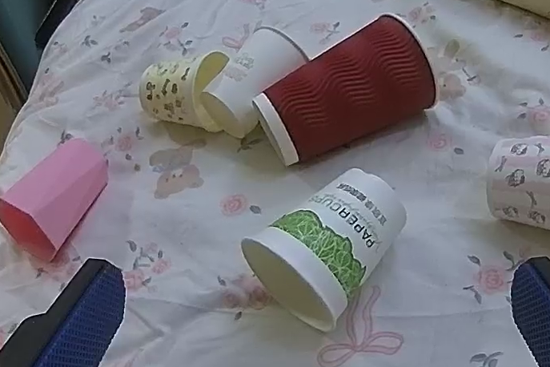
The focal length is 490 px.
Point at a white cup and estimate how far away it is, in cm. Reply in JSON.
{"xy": [317, 252], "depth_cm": 25.3}
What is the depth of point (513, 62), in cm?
40.3
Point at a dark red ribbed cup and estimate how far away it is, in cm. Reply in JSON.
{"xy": [370, 82], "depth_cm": 36.0}
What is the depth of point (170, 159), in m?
0.412
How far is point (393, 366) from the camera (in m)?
0.251
